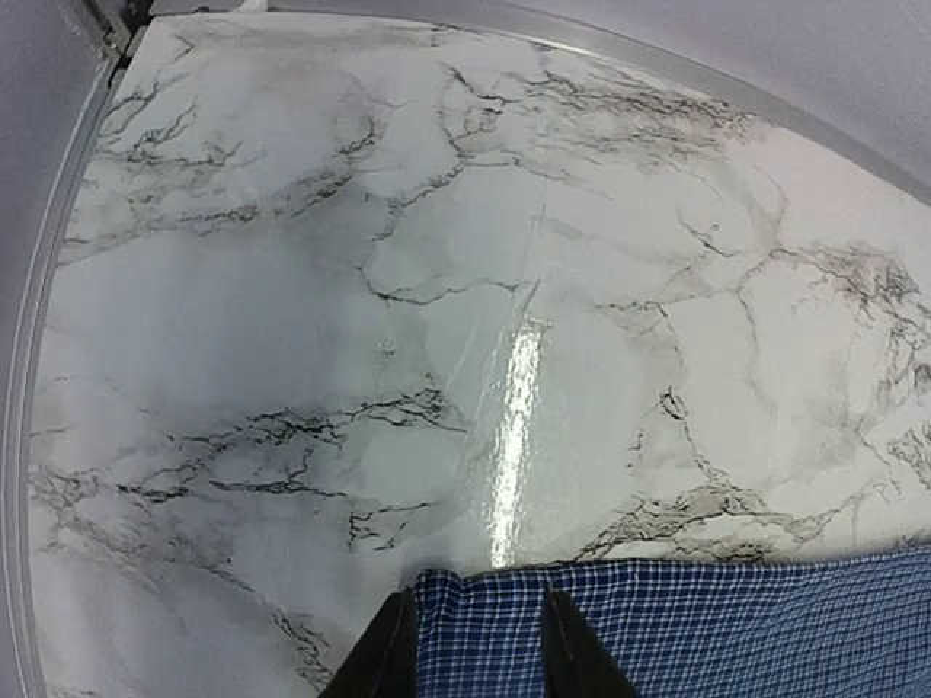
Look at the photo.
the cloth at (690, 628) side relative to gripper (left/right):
right
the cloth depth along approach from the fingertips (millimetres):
42
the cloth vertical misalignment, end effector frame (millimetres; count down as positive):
+80
